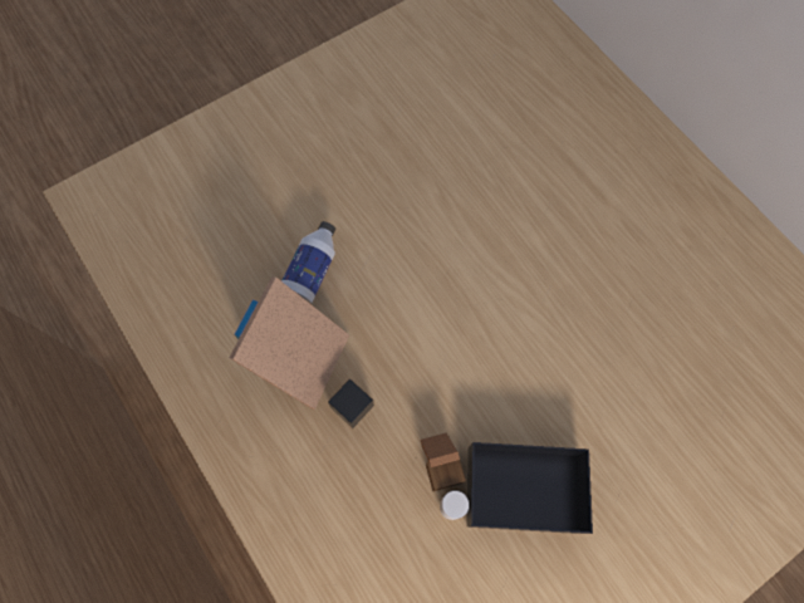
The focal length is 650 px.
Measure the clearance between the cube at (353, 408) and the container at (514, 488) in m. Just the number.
0.172
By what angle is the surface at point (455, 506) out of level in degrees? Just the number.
0
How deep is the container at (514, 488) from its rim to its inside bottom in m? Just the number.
0.063
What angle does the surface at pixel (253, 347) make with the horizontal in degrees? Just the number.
54
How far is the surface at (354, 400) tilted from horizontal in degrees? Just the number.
0
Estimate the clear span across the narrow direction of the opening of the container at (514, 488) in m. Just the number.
0.120
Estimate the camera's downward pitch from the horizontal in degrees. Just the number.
70
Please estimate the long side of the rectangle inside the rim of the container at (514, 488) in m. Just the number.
0.178
